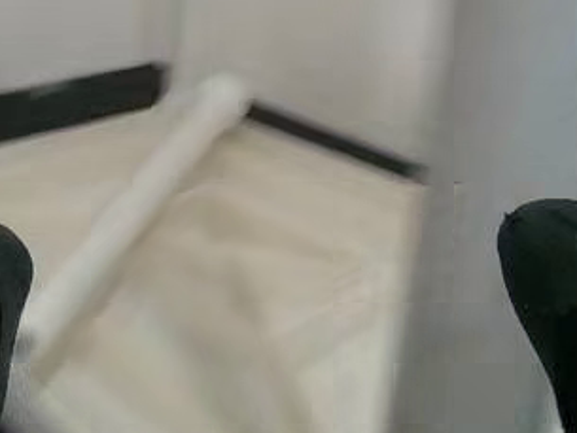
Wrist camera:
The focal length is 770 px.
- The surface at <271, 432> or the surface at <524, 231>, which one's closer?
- The surface at <524, 231>
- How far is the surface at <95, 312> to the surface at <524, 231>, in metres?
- 0.393 meters
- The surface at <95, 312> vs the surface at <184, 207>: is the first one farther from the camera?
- No
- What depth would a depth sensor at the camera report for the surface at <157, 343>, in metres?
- 0.444 meters
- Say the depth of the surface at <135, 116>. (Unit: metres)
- 0.749 meters
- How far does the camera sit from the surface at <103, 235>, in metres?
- 0.506 meters
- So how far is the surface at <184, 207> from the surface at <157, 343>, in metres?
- 0.184 meters
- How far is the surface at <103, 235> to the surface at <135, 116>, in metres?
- 0.269 meters
